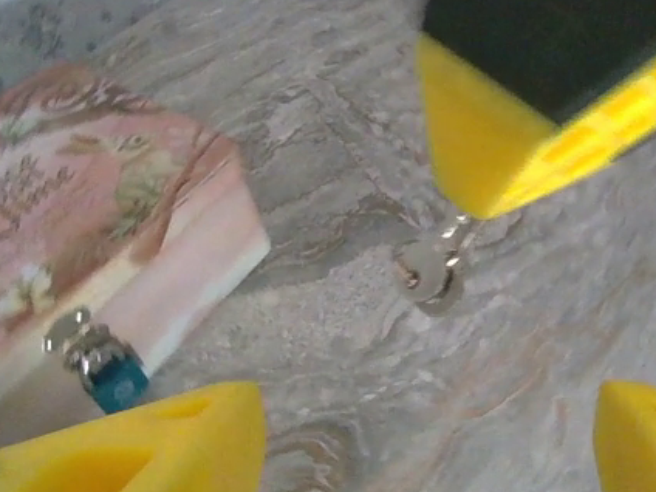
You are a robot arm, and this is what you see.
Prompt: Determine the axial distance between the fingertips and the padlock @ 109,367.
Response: 15.5 centimeters.

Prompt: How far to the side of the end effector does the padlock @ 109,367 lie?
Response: Left by 15.2 centimeters.

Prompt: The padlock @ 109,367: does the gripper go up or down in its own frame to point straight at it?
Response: Down.

